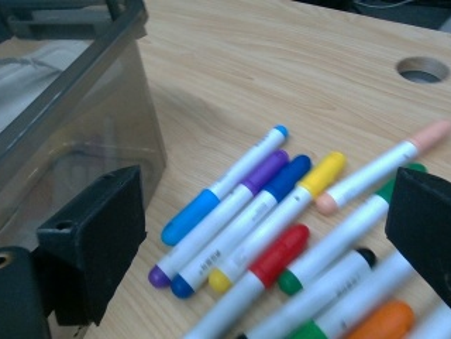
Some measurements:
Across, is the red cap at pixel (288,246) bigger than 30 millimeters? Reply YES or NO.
NO
